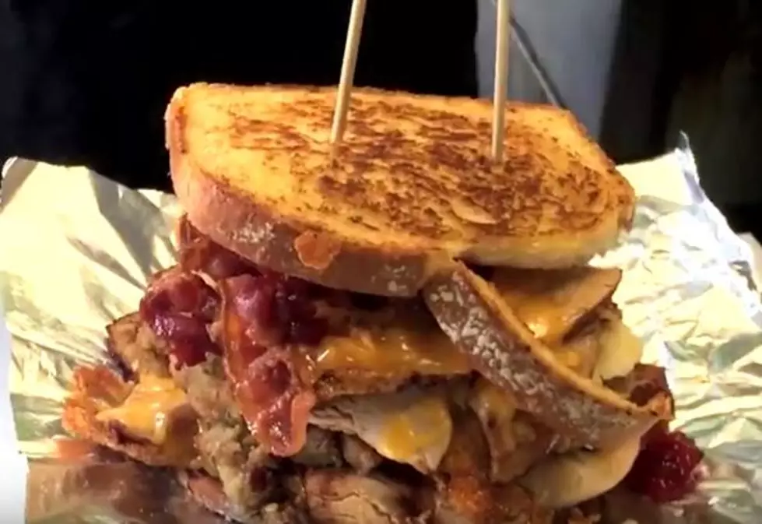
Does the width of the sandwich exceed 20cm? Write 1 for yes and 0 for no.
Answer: 0
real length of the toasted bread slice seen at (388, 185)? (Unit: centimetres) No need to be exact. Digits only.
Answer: 13
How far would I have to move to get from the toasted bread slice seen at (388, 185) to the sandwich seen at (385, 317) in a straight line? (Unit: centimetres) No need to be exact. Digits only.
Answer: 5
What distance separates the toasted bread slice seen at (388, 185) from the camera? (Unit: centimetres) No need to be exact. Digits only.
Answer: 59
